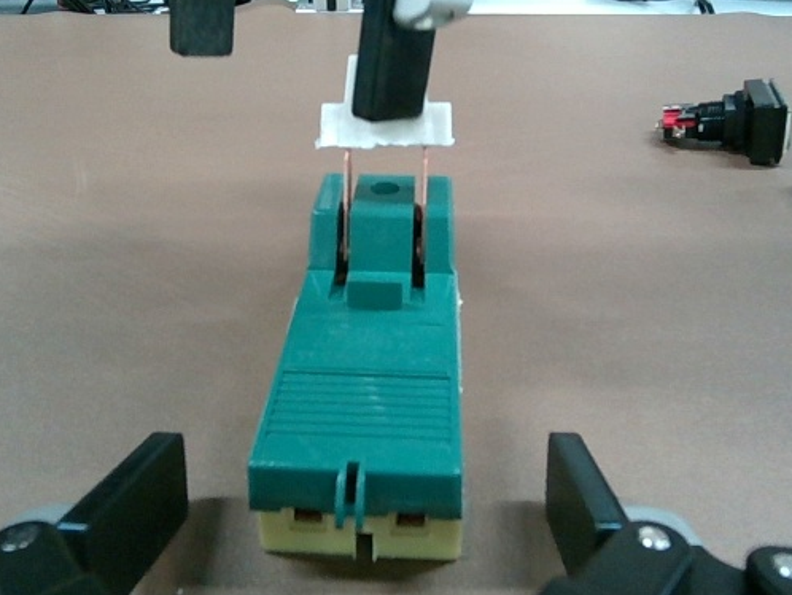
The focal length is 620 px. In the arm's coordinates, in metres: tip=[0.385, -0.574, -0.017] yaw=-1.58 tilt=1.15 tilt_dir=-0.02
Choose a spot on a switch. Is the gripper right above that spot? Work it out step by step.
Switch: at (358, 385)
Spot straight below the gripper: (363, 467)
Gap right in the image ~ 0.000 m
Gap up in the image ~ -0.008 m (measured parallel to the ground, though from here the point appears above the landing spot)
Image right, in the arm's axes = (cos(yaw), sin(yaw)) = (cos(-1.58), sin(-1.58)) = (-0.009, -1.000)
Image up, in the arm's axes = (-sin(yaw), cos(yaw)) = (1.000, -0.009)
Move = gap right * image right + gap up * image up = 0.000 * (-0.009, -1.000) + (-0.008) * (1.000, -0.009) = (-0.008, 0.000) m
Goal = tip + move = (0.385, -0.574) + (-0.008, 0.000) = (0.377, -0.574) m
Distance to move = sqrt((-0.008)**2 + 0.000**2) = 0.008 m
Lined up (within 0.02 m)? 0.008 < 0.02, so yes
